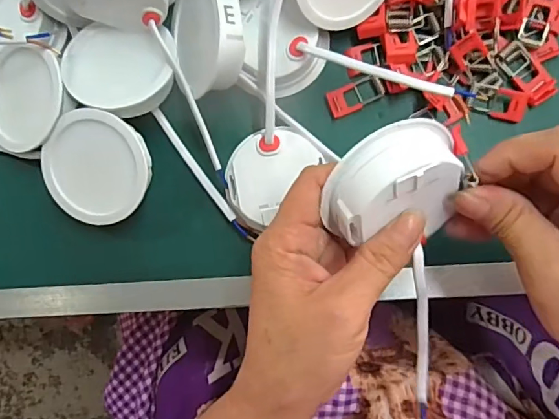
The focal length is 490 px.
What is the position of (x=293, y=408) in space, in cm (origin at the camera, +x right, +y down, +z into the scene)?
(0.6, 8.9, 22.0)

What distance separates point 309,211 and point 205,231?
0.117m

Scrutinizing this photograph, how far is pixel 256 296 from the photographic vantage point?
232mm

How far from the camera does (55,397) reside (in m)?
1.155

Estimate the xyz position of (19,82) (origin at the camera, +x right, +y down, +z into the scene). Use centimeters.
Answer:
(-17.2, -8.4, 32.4)

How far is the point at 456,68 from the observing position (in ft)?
1.021

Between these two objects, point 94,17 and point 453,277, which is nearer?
point 94,17

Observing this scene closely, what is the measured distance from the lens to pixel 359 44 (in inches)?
12.74

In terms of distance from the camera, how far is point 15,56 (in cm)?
32.2

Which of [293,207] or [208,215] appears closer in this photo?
[293,207]

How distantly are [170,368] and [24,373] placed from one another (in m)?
0.938

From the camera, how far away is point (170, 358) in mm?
425

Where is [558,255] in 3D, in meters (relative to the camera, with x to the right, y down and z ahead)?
(0.119, 0.020, 0.210)

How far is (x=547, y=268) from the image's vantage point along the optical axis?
211mm

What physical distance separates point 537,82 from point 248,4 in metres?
0.190

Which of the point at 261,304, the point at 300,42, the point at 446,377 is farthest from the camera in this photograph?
the point at 446,377

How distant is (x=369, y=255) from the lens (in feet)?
0.732

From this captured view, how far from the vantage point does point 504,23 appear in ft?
1.019

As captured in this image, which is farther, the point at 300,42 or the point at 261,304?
the point at 300,42

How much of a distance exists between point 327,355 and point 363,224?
60 millimetres

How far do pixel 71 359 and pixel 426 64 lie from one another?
1118 millimetres

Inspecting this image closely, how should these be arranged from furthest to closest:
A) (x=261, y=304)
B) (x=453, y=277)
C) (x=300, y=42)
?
1. (x=453, y=277)
2. (x=300, y=42)
3. (x=261, y=304)
